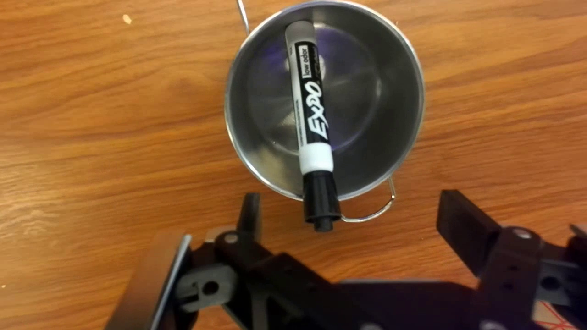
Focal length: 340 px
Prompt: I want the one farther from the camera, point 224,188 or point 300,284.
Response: point 224,188

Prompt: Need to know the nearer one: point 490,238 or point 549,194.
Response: point 490,238

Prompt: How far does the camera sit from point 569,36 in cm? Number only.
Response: 22.1

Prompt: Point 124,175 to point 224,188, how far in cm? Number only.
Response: 6.9

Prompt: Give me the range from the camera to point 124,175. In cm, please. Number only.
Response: 23.5

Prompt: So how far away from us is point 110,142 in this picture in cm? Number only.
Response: 22.7

